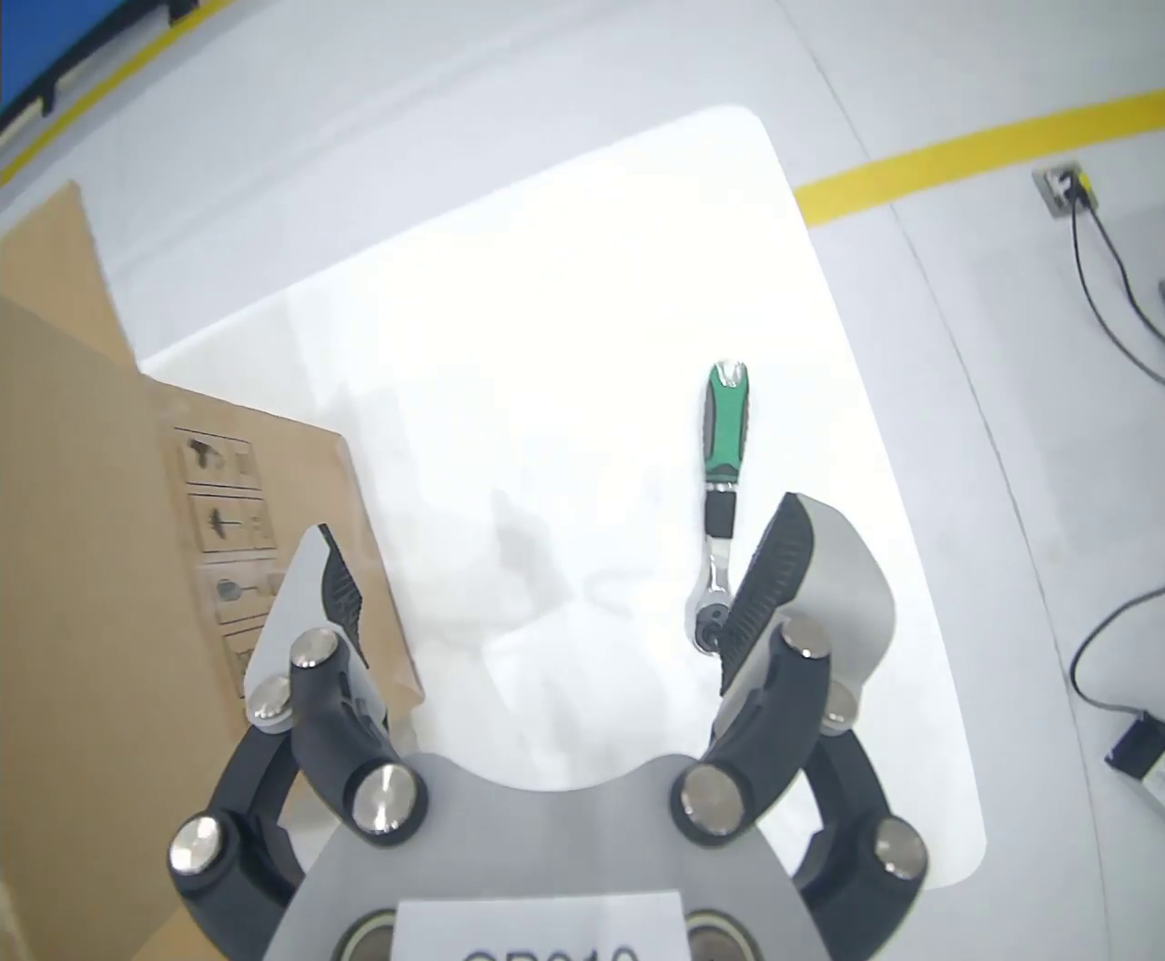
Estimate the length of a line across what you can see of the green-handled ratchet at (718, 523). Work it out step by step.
Physical size ≈ 19.8 cm
Opposite edges: (711, 653), (729, 360)
Apparent size = sqrt((729 - 711)^2 + (653 - 360)^2) = 294 px
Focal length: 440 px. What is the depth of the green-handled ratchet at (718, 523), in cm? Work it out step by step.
Depth = focal length * physical size / apparent size = 440 * 19.8 / 294 = 29.6 cm
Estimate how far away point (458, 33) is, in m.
1.156
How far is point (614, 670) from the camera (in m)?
0.322
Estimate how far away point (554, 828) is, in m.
0.055
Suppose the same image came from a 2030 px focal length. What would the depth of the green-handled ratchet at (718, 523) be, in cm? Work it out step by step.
Depth = focal length * physical size / apparent size = 2030 * 19.8 / 294 = 136.7 cm
